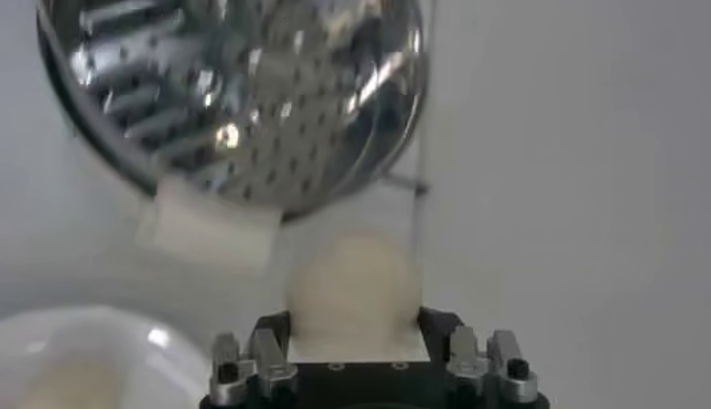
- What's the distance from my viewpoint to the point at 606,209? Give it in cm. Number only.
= 43.0
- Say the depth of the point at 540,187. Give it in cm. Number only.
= 49.7
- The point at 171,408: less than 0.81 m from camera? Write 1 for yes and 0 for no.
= 1
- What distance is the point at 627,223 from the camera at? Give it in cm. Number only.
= 41.0
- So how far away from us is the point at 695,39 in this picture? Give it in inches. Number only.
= 16.0
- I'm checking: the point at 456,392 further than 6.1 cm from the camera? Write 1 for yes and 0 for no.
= 1
